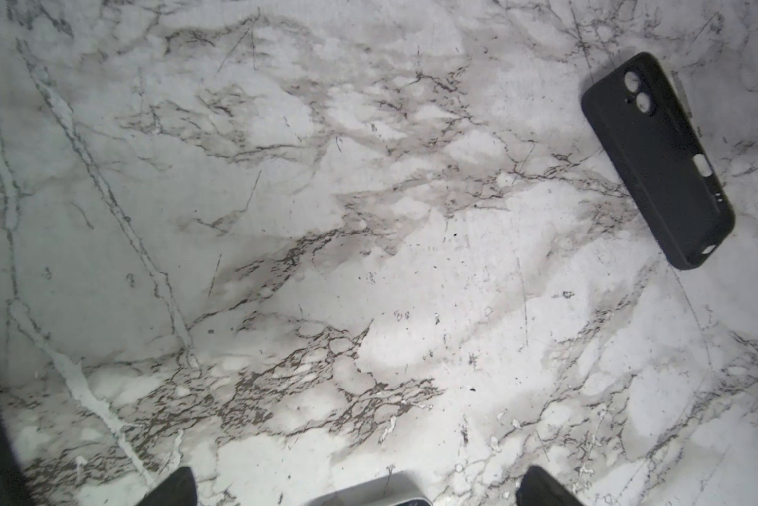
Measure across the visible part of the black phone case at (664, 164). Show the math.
Actual span ≈ 15.1 cm
Edges: (612, 71), (713, 250)
Span in pixels = √((713 − 612)² + (250 − 71)²) = 206 px
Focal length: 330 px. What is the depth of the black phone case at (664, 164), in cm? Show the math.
Distance from the camera = focal length × actual span ÷ span in pixels = 330 × 15.1 ÷ 206 = 24.2 cm
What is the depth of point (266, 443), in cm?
16.9
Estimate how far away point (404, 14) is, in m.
0.216
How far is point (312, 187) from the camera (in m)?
0.189
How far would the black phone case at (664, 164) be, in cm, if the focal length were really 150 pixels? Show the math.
Distance from the camera = focal length × actual span ÷ span in pixels = 150 × 15.1 ÷ 206 = 11.0 cm
